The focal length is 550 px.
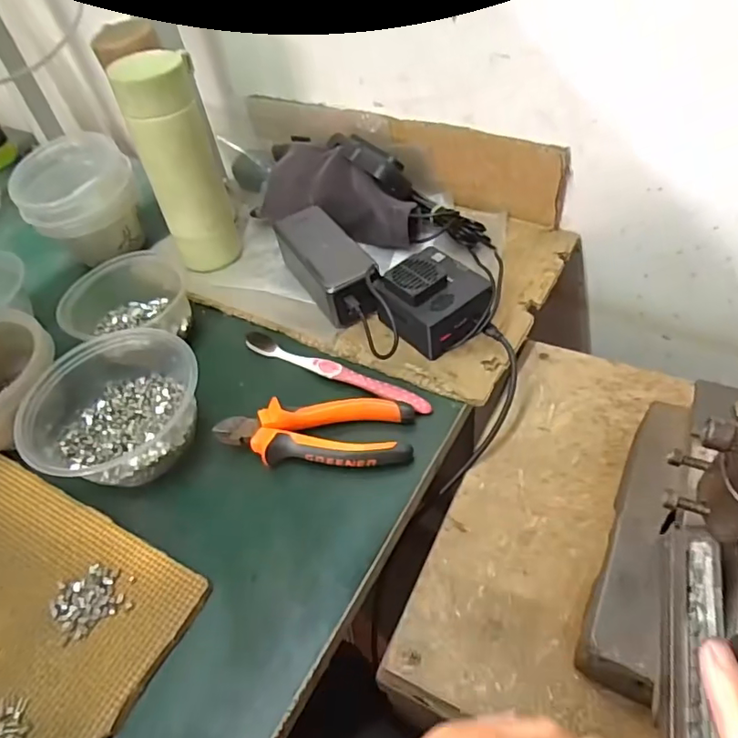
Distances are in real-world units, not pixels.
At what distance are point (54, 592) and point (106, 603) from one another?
1.57 inches

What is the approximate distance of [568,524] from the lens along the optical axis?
38.6cm

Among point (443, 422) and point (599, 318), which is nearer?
point (443, 422)

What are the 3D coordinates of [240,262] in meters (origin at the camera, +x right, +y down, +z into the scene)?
(-0.137, -0.114, 0.586)

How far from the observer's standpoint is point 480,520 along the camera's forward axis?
0.40 metres

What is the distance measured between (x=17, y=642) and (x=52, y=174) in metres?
0.46

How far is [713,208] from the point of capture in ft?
1.52

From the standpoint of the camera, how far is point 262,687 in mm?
327

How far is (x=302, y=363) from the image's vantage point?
482 millimetres

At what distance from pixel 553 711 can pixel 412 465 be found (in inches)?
6.88

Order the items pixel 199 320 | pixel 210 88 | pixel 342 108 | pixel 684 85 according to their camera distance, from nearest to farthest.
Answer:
pixel 684 85 → pixel 199 320 → pixel 342 108 → pixel 210 88

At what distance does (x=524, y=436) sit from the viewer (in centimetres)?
43.4

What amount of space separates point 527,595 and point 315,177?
431 millimetres

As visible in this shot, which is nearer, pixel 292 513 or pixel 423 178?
pixel 292 513

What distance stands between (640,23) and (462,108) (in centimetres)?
16.1

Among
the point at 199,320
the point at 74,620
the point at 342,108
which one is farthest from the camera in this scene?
the point at 342,108

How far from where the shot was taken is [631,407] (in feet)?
1.44

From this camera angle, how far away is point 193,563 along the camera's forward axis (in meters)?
0.38

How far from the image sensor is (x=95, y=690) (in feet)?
1.08

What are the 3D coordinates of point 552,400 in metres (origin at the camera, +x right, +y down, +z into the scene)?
(0.152, 0.026, 0.455)

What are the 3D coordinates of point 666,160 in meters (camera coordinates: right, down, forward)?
(0.250, -0.175, 0.460)

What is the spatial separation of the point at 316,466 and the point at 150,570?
0.14m

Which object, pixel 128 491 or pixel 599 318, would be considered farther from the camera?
pixel 599 318
